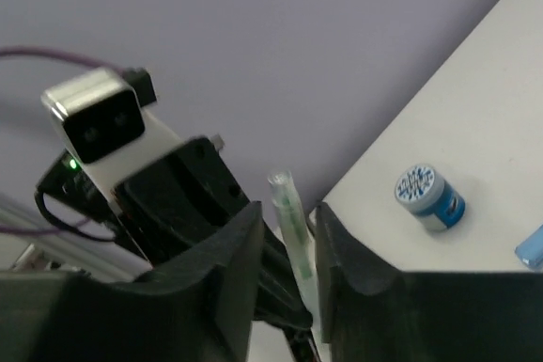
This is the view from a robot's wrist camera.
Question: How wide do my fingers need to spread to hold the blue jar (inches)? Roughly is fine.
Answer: 2

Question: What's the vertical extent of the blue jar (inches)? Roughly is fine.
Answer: 3

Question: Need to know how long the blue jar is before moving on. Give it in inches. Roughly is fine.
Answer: 4

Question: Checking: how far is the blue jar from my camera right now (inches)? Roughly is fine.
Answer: 18

